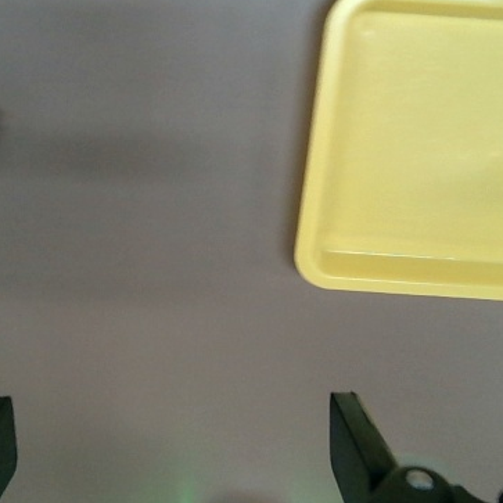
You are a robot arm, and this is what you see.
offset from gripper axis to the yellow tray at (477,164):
248mm to the right / 63mm up.
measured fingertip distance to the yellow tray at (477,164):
401mm.
